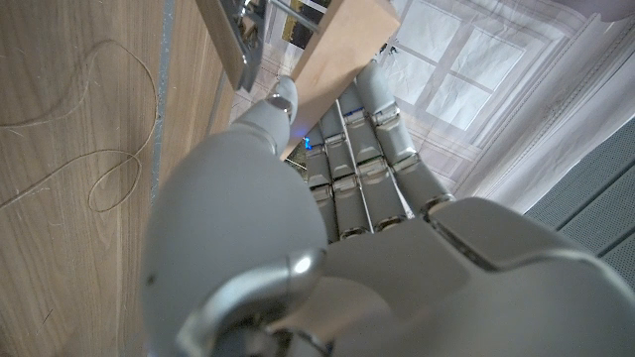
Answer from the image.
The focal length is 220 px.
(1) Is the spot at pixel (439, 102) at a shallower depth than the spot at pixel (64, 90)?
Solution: no
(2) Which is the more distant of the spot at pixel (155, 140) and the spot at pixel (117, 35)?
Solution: spot at pixel (155, 140)
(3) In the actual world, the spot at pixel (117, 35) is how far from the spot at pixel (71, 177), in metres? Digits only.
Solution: 0.174
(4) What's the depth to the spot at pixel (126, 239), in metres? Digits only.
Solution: 0.436
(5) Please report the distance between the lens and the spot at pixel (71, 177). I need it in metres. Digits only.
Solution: 0.283
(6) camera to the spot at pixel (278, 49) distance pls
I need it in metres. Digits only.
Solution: 0.551
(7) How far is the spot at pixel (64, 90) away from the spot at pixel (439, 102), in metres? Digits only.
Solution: 0.637
